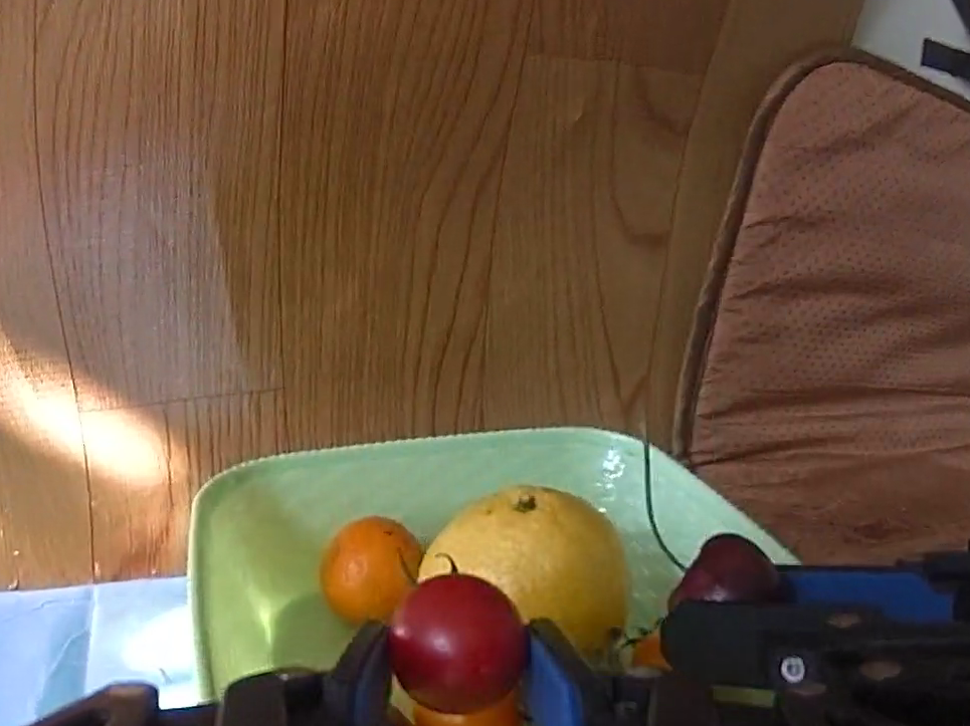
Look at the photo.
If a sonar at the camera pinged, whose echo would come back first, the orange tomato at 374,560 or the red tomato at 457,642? the red tomato
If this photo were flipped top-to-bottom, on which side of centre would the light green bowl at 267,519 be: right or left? left
